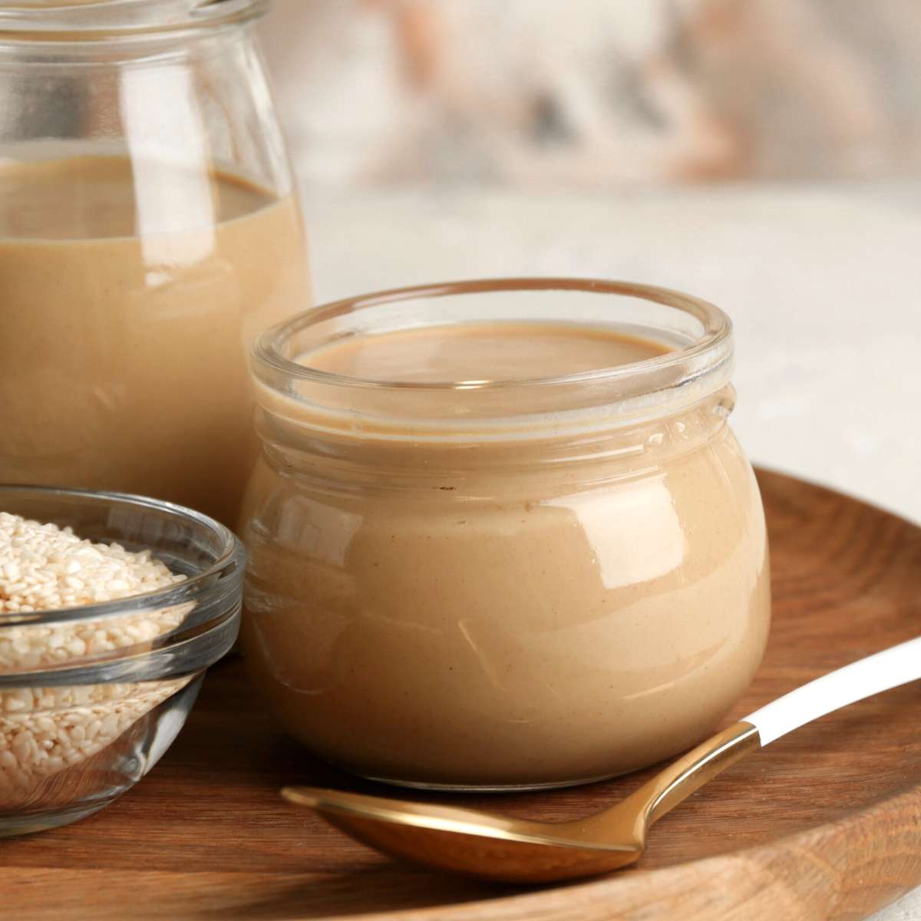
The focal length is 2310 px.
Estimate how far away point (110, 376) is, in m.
0.372
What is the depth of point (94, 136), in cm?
37.7
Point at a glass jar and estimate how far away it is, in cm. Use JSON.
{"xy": [503, 544], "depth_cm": 32.3}
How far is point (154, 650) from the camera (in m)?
0.324
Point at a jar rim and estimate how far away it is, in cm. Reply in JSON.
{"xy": [487, 399], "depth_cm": 32.6}
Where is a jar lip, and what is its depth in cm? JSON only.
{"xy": [415, 292], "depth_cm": 38.5}
